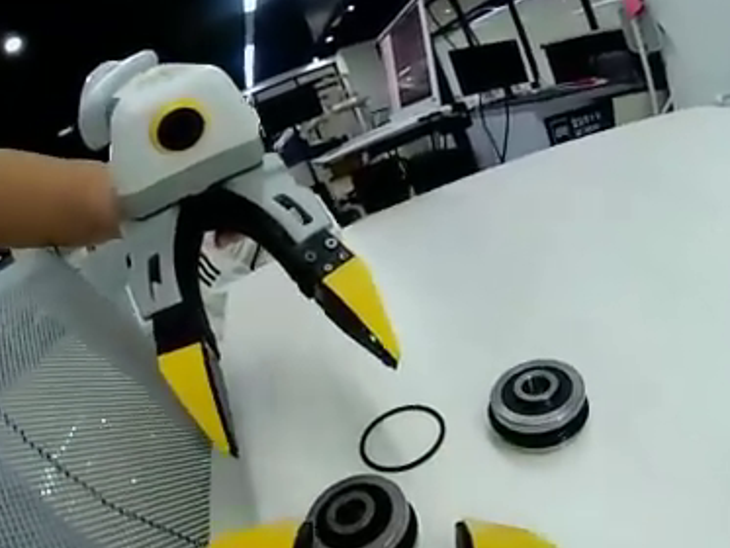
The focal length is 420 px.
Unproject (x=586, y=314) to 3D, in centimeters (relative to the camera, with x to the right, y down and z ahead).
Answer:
(13.1, 2.1, 22.1)

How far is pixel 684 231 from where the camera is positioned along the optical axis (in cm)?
26.1

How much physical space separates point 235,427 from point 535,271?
0.788ft

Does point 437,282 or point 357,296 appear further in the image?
point 437,282

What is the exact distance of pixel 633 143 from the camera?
540 millimetres

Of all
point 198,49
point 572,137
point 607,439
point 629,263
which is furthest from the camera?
point 198,49

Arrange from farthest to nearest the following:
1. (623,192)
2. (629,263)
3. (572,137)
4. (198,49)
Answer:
(198,49) → (572,137) → (623,192) → (629,263)

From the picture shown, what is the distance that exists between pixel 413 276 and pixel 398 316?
6.8 centimetres

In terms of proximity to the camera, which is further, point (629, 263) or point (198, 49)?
point (198, 49)

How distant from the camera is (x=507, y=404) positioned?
15.9 cm

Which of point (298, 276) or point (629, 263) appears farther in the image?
point (629, 263)

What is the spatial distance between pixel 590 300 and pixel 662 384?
0.089 m

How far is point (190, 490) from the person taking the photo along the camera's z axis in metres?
0.206

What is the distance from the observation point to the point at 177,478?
0.683ft

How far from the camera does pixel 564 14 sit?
2576 mm

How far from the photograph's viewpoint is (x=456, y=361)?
0.749 ft

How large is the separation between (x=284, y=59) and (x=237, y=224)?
476.9 cm

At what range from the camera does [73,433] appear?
0.581ft

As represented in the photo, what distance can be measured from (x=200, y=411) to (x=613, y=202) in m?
0.399

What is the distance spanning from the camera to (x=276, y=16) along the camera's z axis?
3382mm

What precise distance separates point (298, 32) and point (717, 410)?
460.4cm

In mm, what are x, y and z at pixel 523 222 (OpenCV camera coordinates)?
(157, -55, 393)

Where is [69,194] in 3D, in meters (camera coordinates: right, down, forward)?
(-0.226, -0.069, 0.258)
